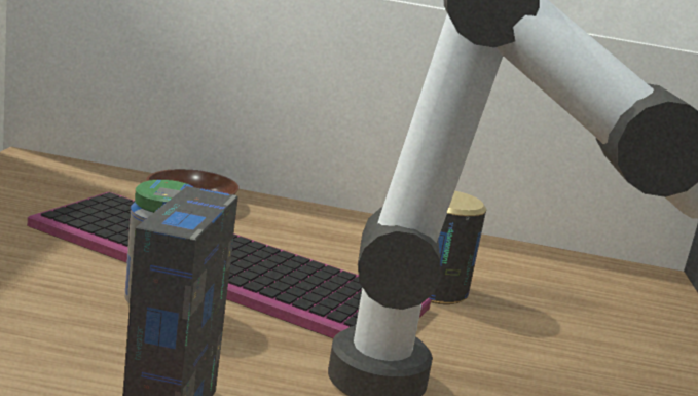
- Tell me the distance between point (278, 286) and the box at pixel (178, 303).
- In the real scene, point (278, 286) and the box at pixel (178, 303) are separated by 30.1 cm, point to point.
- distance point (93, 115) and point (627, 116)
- The estimated distance from point (627, 116) to point (93, 115) is 81.8 cm.
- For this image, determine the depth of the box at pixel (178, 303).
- The box at pixel (178, 303) has a depth from the camera of 56.6 cm.
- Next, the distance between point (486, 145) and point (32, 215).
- A straight line from point (486, 145) to point (32, 215) would be 56.7 cm long.
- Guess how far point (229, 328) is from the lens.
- From the viewpoint of this photo, point (229, 328) is 80.1 cm away.
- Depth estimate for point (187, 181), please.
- The distance between the lens and point (187, 181) is 114.8 cm.
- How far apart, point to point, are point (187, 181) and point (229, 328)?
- The vector from point (187, 181) to point (229, 328) has a length of 39.0 cm.
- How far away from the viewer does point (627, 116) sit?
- The depth at point (627, 116) is 58.0 cm.
